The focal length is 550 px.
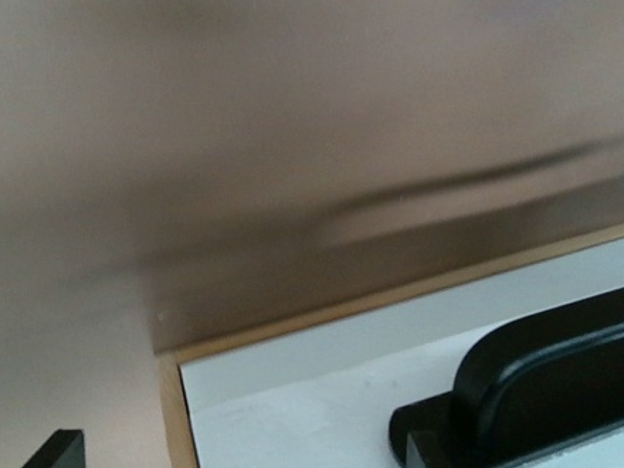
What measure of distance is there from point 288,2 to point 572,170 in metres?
0.21

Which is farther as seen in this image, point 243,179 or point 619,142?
point 619,142

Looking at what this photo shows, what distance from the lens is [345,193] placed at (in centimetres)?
30.0

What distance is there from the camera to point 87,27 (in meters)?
0.22

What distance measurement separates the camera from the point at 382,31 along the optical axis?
26.2 centimetres

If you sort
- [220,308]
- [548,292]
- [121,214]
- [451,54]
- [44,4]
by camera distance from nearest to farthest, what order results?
[44,4]
[121,214]
[451,54]
[220,308]
[548,292]

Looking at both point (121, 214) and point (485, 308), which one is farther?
point (485, 308)

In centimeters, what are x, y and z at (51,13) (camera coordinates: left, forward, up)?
(10.2, 20.9, 8.6)

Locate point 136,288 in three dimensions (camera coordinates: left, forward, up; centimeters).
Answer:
(9.2, 28.2, -2.8)

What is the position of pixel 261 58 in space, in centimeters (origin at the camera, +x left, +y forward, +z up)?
(2.3, 24.8, 7.9)

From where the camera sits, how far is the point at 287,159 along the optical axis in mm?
277

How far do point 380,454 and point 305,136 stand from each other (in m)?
0.15

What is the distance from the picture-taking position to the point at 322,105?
270 millimetres

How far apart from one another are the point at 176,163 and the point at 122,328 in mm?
99

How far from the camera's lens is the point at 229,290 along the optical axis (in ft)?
1.00

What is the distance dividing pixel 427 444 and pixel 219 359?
18.6 centimetres

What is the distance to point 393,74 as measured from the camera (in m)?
0.28

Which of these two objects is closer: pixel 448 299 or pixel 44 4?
pixel 44 4

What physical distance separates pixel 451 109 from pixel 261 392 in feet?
0.59

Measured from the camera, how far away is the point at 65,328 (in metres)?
0.28

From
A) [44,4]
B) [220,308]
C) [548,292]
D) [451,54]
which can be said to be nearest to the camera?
[44,4]

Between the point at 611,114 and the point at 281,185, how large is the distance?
0.689 feet

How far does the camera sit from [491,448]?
22.3cm
